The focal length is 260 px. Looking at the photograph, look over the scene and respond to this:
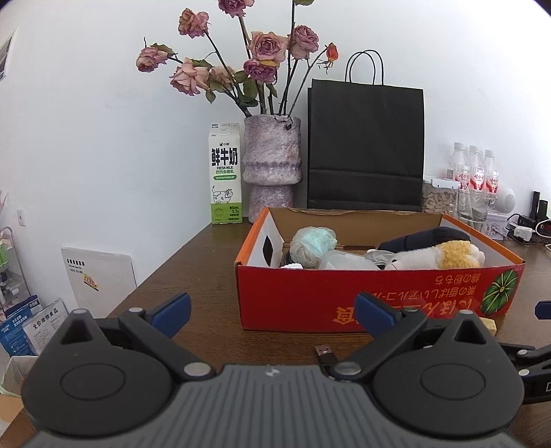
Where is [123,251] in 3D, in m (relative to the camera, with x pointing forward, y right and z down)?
(0.759, -0.504, 0.069)

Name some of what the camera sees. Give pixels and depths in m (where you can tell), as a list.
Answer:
- block (490, 325)
- milk carton (226, 176): 0.545 m
- black paper bag (365, 148): 0.483 m

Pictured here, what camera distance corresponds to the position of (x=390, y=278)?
0.195m

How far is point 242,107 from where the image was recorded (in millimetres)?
479

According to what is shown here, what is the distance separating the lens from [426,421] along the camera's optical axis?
1.36 inches

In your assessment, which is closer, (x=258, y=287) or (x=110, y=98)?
(x=258, y=287)

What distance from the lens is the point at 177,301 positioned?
11.6 cm

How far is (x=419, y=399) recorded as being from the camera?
1.63 inches

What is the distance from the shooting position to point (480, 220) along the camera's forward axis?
426 millimetres

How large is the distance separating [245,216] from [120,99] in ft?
1.779

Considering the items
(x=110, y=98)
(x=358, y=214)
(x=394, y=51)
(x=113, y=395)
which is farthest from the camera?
(x=110, y=98)

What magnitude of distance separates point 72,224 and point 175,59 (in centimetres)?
73.7

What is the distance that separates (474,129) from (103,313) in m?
1.448

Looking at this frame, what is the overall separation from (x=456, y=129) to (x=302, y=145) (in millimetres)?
433

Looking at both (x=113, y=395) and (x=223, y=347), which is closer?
(x=113, y=395)

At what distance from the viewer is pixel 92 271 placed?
2.622 ft

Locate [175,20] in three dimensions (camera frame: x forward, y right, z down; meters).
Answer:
(0.518, -0.284, -0.611)

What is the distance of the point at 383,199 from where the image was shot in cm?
50.2
